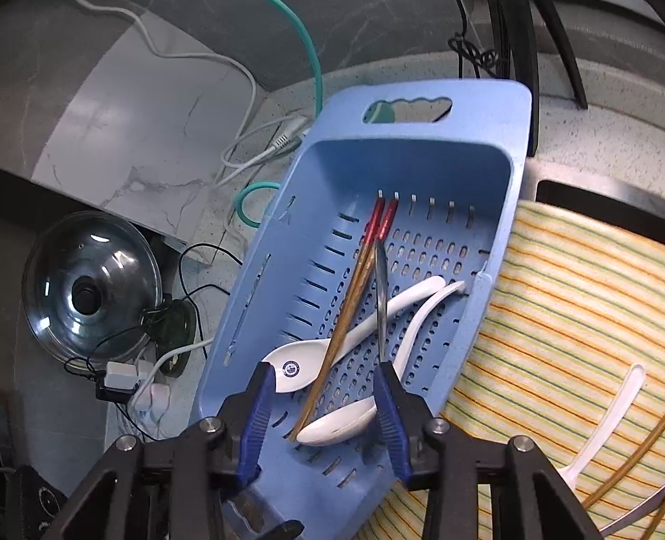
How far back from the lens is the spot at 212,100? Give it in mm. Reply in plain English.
The spot at 212,100 appears at a camera distance of 371 mm.
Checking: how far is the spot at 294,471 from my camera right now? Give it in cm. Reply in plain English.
Seen from the camera, the spot at 294,471 lies at a depth of 19.2 cm.
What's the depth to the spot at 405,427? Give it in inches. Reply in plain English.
The spot at 405,427 lies at roughly 3.0 in from the camera.
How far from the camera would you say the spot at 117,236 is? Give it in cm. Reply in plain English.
The camera is separated from the spot at 117,236 by 44.0 cm.
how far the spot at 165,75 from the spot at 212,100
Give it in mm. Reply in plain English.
distance from the spot at 165,75 to the spot at 212,100 is roughly 91 mm
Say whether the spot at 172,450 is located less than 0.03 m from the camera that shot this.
no
